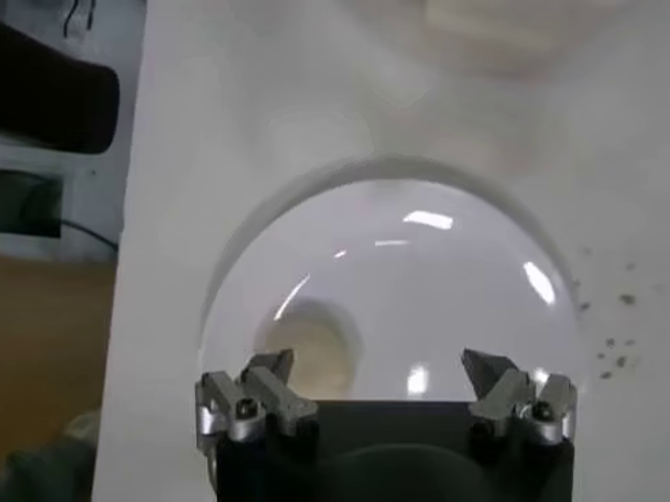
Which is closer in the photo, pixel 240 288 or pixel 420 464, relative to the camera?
pixel 420 464

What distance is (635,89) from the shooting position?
38.7 centimetres

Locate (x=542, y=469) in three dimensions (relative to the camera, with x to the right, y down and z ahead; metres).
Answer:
(0.062, 0.065, 0.129)

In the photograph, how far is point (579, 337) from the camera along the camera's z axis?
37.1cm

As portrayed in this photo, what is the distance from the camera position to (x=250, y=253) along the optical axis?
35.5 cm

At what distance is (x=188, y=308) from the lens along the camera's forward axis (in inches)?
14.63

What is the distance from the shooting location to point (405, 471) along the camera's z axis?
0.126 meters

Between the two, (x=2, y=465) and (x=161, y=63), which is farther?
(x=2, y=465)

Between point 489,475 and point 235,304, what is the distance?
264 mm

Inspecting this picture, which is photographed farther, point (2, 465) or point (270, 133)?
point (2, 465)

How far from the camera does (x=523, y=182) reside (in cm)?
38.3

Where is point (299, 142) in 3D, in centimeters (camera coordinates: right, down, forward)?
(-2.9, -9.1, 37.8)

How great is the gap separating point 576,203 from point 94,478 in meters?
0.465

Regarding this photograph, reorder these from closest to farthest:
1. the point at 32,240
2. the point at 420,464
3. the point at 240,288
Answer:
the point at 420,464 → the point at 240,288 → the point at 32,240

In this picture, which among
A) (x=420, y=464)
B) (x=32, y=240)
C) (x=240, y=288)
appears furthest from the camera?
(x=32, y=240)

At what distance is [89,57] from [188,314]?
745 mm

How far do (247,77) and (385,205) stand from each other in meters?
0.159

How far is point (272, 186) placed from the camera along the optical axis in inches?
14.81

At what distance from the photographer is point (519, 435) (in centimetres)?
14.5

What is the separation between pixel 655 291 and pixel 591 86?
7.59 inches

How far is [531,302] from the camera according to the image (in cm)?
37.1

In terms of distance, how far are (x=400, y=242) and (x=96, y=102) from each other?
746 millimetres

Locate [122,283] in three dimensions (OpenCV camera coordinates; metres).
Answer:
(-0.172, 0.026, 0.371)
